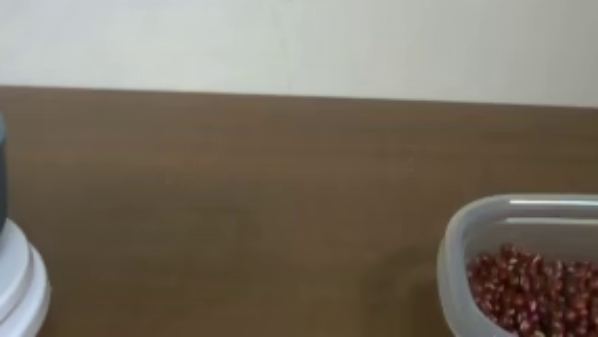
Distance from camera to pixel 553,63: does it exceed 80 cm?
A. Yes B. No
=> B
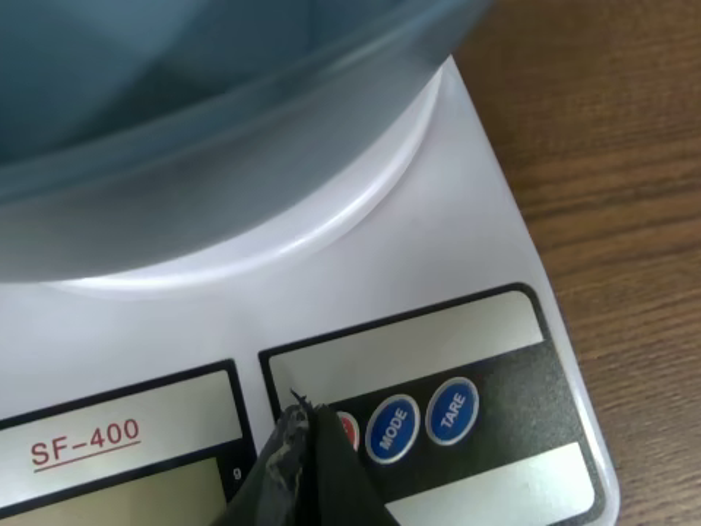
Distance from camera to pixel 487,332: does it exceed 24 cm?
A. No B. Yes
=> A
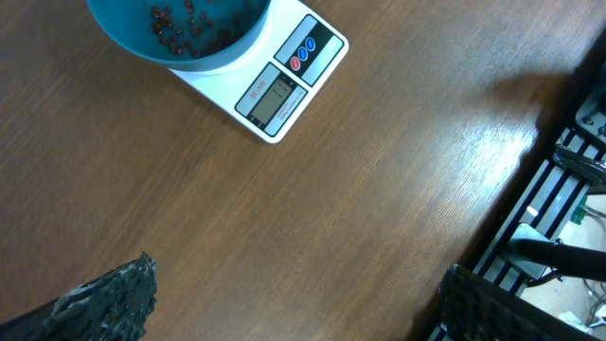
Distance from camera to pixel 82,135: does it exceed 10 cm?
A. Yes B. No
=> A
